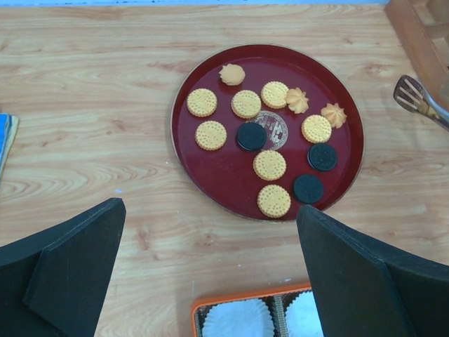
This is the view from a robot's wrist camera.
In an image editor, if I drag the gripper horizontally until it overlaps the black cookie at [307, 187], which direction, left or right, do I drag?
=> right
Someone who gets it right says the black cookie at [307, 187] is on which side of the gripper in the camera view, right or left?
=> right
